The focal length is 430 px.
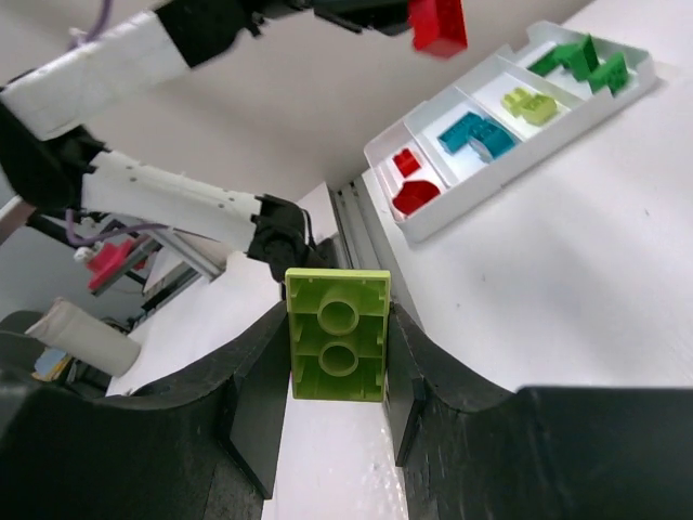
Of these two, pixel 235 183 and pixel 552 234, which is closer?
pixel 552 234

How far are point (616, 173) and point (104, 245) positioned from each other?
149.4cm

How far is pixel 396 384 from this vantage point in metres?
0.106

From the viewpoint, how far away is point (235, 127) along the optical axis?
761 mm

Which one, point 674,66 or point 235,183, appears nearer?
point 674,66

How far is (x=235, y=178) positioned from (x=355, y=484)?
0.605 m

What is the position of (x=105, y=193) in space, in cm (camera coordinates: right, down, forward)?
(-27.4, -7.0, 46.1)

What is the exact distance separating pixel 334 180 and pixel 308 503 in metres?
0.589

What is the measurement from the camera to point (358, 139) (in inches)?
31.84

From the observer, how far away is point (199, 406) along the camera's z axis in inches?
2.40

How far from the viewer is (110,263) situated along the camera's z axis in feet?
4.559

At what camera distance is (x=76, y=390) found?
2.160 meters

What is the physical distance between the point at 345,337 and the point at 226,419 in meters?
0.065

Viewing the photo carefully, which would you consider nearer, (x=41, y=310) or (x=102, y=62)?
(x=102, y=62)

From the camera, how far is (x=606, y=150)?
0.463m

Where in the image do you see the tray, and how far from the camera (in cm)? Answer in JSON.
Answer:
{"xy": [532, 163], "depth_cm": 51.1}

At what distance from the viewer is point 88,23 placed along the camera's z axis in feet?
2.094

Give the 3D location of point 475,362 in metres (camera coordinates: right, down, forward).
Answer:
(0.112, 0.099, 0.398)
